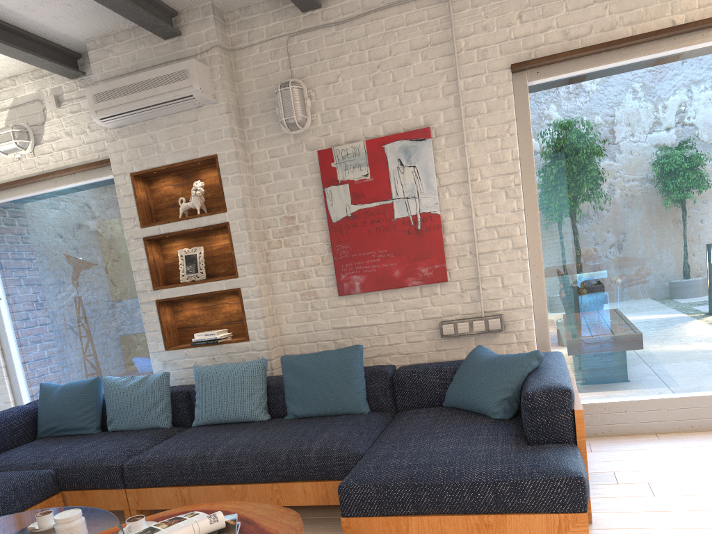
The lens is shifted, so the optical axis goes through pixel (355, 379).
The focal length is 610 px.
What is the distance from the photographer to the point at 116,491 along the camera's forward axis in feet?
11.4

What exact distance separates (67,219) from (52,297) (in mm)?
649

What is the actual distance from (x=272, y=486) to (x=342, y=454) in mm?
441

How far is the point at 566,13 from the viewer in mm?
3432

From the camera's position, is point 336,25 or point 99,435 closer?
point 336,25

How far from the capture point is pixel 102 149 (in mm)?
4410

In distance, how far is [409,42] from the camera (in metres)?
3.69

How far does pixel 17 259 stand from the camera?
4.94m

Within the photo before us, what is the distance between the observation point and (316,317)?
166 inches

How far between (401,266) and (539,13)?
5.34ft

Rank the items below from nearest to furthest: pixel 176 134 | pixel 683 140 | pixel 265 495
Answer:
pixel 265 495
pixel 683 140
pixel 176 134

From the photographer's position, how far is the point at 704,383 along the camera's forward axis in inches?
147

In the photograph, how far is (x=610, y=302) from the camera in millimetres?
3773

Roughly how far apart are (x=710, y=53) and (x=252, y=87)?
8.99ft

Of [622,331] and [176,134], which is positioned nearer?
[622,331]

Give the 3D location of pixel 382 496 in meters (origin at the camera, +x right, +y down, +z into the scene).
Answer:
(0.11, 0.48, 2.51)

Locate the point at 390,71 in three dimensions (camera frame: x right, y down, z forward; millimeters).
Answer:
(213, -1912, 3755)

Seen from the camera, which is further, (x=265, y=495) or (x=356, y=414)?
(x=356, y=414)

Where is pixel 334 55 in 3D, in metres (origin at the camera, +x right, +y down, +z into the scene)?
(-0.13, -2.05, 3.83)

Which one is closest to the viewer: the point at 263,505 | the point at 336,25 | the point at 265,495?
the point at 263,505

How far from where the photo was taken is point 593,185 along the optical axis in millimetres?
3663

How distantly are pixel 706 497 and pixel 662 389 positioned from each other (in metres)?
1.12

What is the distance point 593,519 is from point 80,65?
14.7 ft
